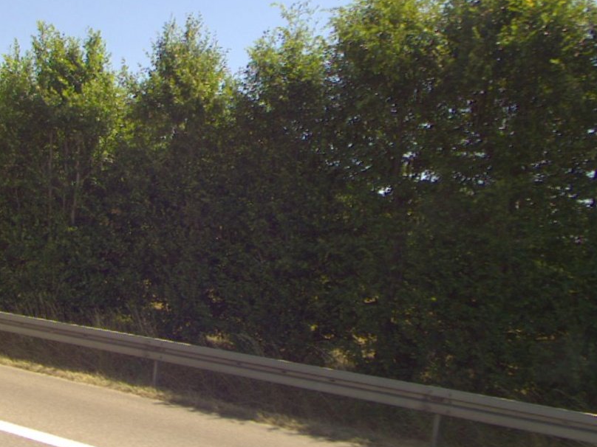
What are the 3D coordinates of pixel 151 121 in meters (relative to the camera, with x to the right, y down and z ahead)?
(-2.82, -1.90, 13.90)

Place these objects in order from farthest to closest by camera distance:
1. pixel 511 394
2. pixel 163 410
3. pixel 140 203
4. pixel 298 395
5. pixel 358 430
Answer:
pixel 140 203, pixel 298 395, pixel 511 394, pixel 358 430, pixel 163 410

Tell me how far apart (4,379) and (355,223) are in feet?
20.6

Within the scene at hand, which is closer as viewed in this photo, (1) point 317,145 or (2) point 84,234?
(1) point 317,145

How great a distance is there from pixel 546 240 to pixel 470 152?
170 cm

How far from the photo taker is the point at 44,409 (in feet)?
25.4

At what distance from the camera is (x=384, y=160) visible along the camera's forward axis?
13.6 meters

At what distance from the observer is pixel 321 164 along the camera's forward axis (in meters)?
13.9

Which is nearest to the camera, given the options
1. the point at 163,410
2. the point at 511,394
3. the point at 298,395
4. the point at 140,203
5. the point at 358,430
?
the point at 163,410

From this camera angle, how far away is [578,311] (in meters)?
11.4

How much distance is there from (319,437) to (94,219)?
742 cm

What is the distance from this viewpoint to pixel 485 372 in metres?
11.6

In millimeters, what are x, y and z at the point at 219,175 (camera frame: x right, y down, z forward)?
(-1447, -826, 13240)

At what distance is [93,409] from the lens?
8261mm

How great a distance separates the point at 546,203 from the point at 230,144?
552 centimetres

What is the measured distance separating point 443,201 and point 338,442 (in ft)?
15.0

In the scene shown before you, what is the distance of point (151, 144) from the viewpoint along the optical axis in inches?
575

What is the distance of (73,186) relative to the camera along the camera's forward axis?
16.0m

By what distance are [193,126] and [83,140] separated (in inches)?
90.9

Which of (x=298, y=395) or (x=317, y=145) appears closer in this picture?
(x=298, y=395)

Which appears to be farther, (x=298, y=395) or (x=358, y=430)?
(x=298, y=395)

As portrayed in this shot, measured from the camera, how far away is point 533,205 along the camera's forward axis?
11.7 m

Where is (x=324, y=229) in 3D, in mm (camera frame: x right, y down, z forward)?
(407, 115, 12819)
